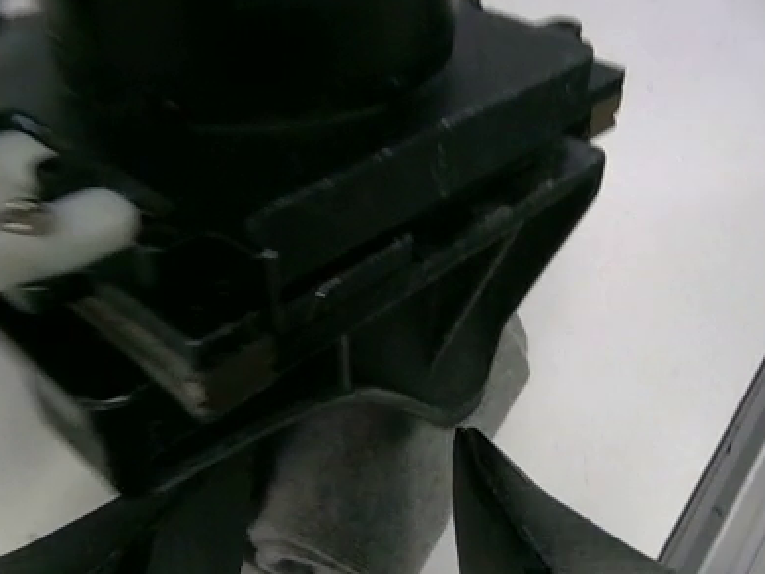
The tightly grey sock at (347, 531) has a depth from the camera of 7 inches.
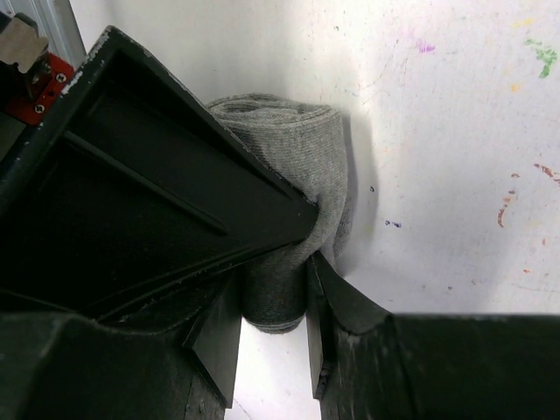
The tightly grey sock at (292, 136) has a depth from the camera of 4 inches.
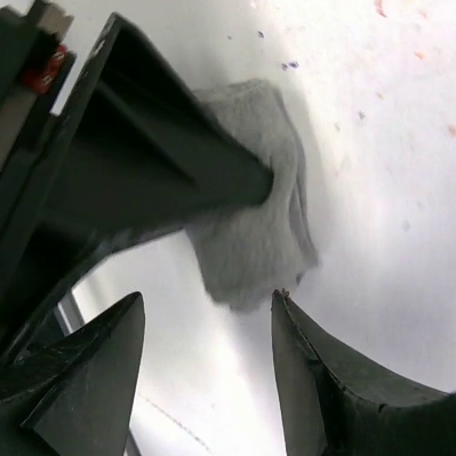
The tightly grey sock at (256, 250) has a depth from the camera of 7 inches.
